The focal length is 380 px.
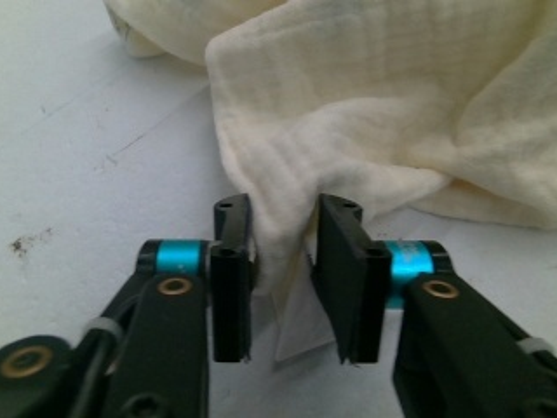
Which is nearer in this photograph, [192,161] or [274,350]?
[274,350]

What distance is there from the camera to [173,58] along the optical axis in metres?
0.16

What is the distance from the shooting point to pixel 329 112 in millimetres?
116

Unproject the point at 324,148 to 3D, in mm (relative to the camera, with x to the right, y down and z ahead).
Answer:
(13, -17, 106)

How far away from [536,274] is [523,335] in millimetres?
75

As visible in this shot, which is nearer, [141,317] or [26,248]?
[141,317]

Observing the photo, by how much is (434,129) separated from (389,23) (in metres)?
0.04

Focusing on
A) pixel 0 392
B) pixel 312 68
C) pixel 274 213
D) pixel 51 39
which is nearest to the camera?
pixel 0 392

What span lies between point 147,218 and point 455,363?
0.10 meters

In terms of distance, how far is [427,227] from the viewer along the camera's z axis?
0.12 meters

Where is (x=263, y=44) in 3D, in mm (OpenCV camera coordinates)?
(-5, -49, 112)

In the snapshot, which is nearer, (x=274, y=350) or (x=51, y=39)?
(x=274, y=350)

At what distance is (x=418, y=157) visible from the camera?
11.9cm

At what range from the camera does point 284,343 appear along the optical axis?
0.10 metres

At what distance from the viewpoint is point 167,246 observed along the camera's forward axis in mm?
81

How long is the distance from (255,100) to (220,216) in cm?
4.9

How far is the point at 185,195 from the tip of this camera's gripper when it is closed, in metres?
0.04

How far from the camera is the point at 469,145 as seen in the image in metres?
0.11

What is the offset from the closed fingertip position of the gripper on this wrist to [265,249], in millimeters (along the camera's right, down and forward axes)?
(-3, 3, -20)

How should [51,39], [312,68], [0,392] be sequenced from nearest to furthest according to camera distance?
[0,392] → [312,68] → [51,39]

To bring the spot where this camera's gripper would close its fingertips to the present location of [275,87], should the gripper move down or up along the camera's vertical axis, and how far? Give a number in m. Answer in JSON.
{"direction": "up", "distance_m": 0.046}

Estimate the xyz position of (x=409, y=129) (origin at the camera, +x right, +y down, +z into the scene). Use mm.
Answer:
(41, -25, 122)

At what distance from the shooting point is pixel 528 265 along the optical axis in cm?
13.0

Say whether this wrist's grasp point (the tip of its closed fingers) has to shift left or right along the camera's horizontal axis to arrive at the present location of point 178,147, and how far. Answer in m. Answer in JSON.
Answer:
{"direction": "left", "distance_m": 0.038}

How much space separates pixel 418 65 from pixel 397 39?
0.47 inches

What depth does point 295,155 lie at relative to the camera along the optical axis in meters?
0.10

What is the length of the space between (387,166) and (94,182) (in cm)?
9.9
